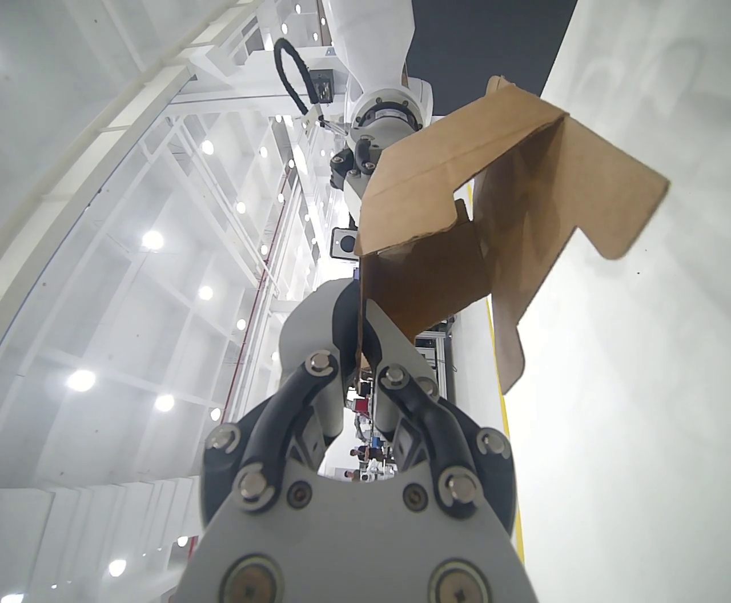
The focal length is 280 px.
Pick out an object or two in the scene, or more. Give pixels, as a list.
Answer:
- carton (457, 188)

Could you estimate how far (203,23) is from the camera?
418.0 cm

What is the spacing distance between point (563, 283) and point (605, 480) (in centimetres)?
23.5

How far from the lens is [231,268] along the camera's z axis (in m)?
5.46

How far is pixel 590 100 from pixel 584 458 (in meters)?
0.42

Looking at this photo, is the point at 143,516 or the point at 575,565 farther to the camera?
the point at 143,516

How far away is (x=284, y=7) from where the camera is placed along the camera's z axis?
4.89 m

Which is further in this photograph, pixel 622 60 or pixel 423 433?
pixel 622 60

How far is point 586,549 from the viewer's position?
276 mm

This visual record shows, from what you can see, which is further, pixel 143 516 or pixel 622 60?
pixel 143 516

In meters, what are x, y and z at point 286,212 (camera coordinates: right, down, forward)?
(-1.641, -2.183, 6.403)

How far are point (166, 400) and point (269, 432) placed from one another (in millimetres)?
5487

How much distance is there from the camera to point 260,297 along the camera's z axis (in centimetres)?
591.8

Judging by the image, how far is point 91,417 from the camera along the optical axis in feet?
11.56

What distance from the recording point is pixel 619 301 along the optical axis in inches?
10.46

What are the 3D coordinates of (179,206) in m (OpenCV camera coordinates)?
(-3.076, -1.710, 4.601)

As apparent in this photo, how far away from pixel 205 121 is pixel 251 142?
91.4 centimetres

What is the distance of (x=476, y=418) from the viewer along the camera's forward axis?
2358 mm
